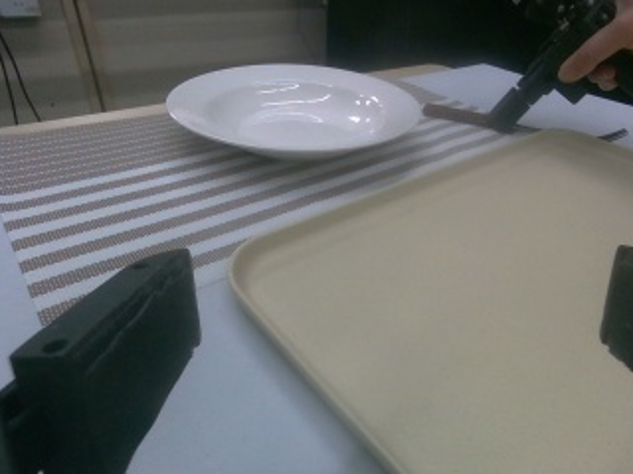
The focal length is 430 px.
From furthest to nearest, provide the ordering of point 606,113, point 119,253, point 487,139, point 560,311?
point 606,113 → point 487,139 → point 119,253 → point 560,311

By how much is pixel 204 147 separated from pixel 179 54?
1299mm

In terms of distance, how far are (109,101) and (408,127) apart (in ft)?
4.44

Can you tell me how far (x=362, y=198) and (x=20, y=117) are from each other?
1.37 meters

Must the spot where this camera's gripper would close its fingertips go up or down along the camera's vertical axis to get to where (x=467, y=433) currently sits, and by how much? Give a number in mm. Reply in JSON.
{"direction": "down", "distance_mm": 68}

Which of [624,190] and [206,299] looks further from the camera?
[624,190]

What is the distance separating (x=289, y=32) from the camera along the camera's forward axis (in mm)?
1701

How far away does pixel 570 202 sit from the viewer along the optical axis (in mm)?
307

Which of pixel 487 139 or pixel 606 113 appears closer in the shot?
pixel 487 139

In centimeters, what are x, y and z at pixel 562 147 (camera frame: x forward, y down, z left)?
(39.2, -8.7, -23.7)

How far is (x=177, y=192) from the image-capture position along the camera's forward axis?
308 mm

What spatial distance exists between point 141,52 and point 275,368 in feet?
4.90

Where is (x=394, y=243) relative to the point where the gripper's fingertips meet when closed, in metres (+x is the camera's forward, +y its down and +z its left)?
(0.147, -0.003, -0.028)

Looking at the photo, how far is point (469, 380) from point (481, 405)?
1.2 cm

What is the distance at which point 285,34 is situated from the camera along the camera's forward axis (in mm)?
1693

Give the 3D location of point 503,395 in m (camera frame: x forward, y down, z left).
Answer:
(0.173, 0.067, -0.079)

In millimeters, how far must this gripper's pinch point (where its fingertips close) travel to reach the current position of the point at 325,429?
86

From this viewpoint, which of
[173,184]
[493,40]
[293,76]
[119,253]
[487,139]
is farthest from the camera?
[493,40]

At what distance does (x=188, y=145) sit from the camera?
37.4cm

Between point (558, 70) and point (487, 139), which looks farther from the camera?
point (487, 139)

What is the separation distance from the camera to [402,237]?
0.867 ft

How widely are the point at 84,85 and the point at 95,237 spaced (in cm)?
132.1

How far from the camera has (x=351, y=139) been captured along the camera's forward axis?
0.38 metres

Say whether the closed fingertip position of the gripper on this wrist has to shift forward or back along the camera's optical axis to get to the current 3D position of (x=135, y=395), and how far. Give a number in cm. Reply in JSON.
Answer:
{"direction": "back", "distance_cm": 4.0}

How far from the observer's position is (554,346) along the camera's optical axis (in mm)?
194

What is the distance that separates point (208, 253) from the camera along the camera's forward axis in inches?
10.00

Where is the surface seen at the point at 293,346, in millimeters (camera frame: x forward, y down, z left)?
(194, 49, 10)
